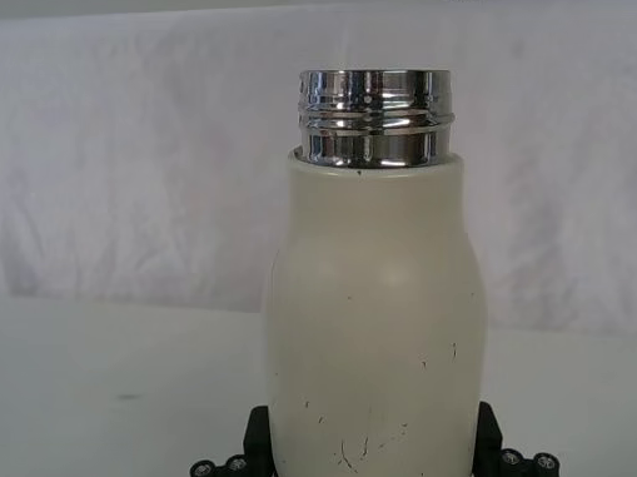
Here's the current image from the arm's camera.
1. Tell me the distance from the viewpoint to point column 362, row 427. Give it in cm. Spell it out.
thirteen centimetres
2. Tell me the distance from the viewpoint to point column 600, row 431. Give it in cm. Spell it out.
thirty-two centimetres
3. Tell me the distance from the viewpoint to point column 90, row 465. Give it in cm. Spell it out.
thirty-two centimetres
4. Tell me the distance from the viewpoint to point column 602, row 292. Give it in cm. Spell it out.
fifty centimetres
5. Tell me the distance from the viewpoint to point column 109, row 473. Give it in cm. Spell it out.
thirty-one centimetres
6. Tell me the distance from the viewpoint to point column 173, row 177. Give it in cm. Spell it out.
fifty-seven centimetres
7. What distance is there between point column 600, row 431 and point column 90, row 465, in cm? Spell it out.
thirty-four centimetres
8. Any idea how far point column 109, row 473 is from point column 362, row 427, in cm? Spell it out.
twenty-five centimetres
